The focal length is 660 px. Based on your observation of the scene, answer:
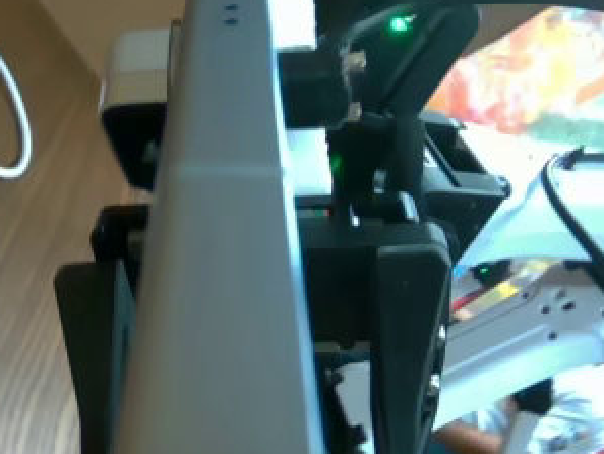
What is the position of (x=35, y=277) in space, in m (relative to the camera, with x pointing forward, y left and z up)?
(0.503, 0.211, -0.040)

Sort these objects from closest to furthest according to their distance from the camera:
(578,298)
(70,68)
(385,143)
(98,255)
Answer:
(98,255) < (385,143) < (578,298) < (70,68)

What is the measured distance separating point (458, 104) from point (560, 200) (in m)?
2.32

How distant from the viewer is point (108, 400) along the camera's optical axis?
16.2 cm

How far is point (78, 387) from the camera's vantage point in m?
0.17

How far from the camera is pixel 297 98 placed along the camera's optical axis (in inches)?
5.94

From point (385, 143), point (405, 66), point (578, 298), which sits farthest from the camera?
point (578, 298)

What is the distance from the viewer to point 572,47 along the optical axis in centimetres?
251.5

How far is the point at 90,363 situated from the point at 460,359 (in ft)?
1.16

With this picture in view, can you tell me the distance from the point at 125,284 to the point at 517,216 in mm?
214

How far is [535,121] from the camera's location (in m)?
2.64

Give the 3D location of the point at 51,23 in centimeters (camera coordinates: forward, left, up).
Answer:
(81.3, 32.5, 26.5)

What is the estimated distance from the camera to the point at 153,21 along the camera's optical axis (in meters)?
0.85

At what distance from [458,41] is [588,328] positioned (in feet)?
0.90

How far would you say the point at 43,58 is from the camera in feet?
2.42

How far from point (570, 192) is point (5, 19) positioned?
61.0cm

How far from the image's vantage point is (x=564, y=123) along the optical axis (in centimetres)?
265.8

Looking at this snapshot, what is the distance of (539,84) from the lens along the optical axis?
8.422 feet

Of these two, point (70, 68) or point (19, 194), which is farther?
point (70, 68)

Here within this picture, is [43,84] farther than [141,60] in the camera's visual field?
Yes

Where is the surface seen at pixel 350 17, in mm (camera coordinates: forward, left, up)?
(225, -16, 72)

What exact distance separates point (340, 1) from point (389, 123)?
0.06 m

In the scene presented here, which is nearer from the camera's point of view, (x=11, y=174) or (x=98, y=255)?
(x=98, y=255)
